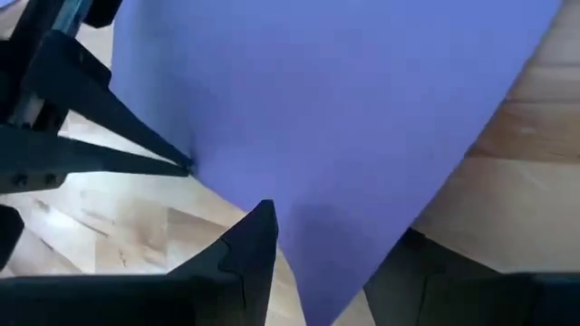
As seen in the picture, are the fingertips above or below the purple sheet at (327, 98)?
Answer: below
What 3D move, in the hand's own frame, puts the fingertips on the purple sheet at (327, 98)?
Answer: right: 0.3 centimeters, up: 4.0 centimeters and forward: 1.4 centimeters
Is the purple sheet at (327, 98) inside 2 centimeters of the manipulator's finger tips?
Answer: no
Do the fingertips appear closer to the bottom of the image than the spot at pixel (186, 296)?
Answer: no
